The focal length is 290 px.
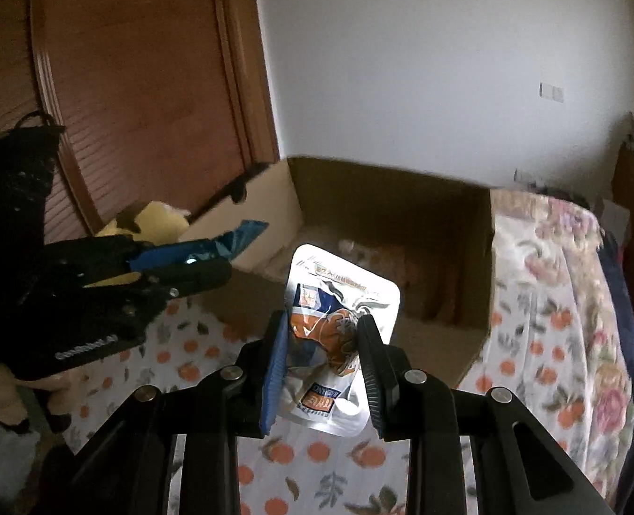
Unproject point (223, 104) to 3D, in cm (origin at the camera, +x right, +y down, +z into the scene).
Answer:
(-36.4, -59.0, 96.7)

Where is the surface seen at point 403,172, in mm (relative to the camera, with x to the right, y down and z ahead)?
(116, -113, 362)

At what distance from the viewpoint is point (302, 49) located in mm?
1639

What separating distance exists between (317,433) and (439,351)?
0.463ft

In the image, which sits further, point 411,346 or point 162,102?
point 162,102

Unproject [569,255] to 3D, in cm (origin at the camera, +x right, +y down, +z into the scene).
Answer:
(84.6, 0.6, 69.6)

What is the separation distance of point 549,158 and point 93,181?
2281 mm

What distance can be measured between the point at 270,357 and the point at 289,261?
33.6 cm

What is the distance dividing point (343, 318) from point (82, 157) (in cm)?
82.1

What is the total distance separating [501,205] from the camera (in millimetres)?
926

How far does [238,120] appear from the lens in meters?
1.051

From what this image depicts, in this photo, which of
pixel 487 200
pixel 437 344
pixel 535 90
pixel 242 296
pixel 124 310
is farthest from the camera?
pixel 535 90

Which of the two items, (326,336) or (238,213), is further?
(238,213)

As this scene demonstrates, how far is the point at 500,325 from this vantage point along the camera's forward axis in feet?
0.985

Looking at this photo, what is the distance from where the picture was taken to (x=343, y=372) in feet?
0.399

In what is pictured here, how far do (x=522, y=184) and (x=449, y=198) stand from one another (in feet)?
5.739

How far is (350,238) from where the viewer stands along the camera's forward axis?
0.462m

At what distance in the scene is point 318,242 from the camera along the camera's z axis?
0.461 meters

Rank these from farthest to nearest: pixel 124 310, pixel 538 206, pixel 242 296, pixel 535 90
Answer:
pixel 535 90 → pixel 538 206 → pixel 242 296 → pixel 124 310

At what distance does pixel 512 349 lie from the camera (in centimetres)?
27.1

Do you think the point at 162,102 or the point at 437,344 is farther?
the point at 162,102

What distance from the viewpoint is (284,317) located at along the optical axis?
114 millimetres

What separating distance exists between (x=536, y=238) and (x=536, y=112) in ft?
3.575
